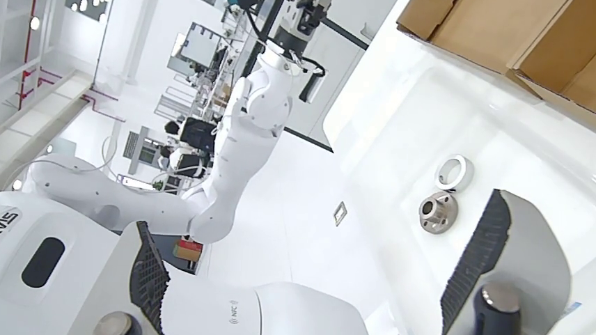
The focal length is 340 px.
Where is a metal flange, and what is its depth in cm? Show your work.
Location: (437, 212)
Edges: (423, 228), (453, 197)
Span in pixels = √((453 - 423)² + (228 - 197)²) = 43 px
True span ≈ 5.6 cm
Distance from the camera = focal length · true span / span in pixels = 340 · 5.6 / 43 = 44.3 cm
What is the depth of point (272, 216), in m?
3.343
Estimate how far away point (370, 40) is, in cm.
104.8
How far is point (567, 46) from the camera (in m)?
0.314
